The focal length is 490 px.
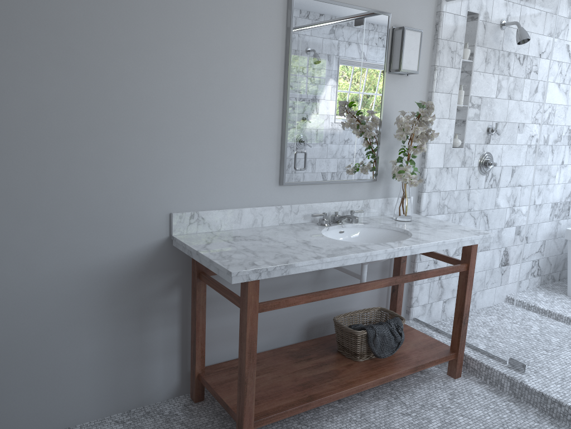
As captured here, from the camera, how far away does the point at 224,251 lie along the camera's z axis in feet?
7.05

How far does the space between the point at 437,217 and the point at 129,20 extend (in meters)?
4.43

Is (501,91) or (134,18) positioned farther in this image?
(501,91)

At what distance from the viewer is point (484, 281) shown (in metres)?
5.50

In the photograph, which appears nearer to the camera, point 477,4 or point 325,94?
point 325,94

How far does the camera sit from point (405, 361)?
275cm

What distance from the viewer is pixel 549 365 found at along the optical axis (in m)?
4.28

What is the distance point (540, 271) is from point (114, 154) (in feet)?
16.6

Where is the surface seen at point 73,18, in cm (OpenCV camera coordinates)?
(-85, -79, 199)

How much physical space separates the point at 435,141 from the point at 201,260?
4588mm

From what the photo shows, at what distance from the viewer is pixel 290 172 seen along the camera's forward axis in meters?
2.68

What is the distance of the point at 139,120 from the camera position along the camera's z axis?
7.25 feet

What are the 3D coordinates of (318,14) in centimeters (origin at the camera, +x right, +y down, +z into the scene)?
(17, -105, 259)

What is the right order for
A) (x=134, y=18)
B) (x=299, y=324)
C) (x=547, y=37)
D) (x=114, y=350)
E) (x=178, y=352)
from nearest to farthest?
(x=134, y=18)
(x=114, y=350)
(x=178, y=352)
(x=299, y=324)
(x=547, y=37)

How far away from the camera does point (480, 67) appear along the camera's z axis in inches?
241

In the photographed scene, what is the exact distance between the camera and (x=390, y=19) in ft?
9.37

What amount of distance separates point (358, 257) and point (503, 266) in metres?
3.89

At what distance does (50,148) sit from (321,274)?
1640mm

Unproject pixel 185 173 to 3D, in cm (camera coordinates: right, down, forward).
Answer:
(-48, -20, 238)

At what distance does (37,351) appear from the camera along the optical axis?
7.07ft

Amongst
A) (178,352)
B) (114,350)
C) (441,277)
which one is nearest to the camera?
(114,350)

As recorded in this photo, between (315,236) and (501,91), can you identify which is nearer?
(315,236)

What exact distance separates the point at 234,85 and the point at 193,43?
0.28 metres
